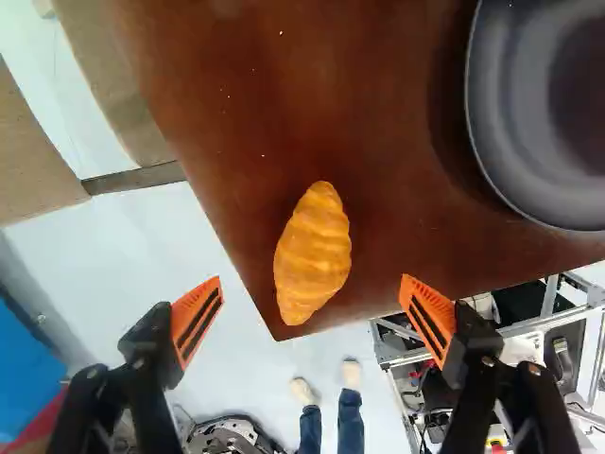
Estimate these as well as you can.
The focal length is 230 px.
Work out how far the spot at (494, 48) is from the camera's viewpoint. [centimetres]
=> around 15.1 centimetres
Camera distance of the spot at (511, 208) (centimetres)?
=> around 18.4 centimetres
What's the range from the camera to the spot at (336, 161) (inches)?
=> around 7.7 inches
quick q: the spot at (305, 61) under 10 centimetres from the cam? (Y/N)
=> N
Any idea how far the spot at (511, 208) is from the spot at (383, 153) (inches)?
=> around 4.5 inches
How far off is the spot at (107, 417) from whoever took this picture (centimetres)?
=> around 10.0 centimetres
